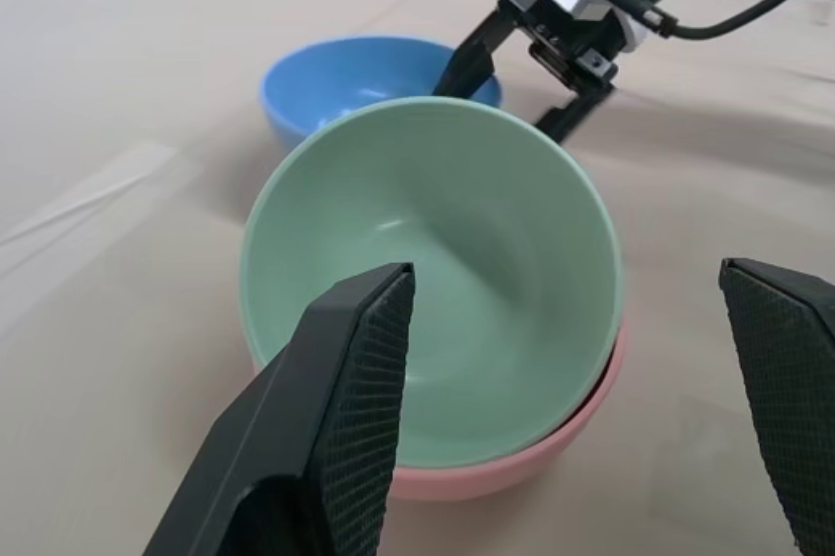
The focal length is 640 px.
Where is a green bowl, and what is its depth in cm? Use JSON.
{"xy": [444, 185], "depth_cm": 25.3}
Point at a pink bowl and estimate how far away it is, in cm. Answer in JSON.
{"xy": [449, 484], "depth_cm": 18.8}
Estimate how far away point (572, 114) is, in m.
0.357
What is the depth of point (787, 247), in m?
0.343
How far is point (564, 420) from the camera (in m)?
0.207
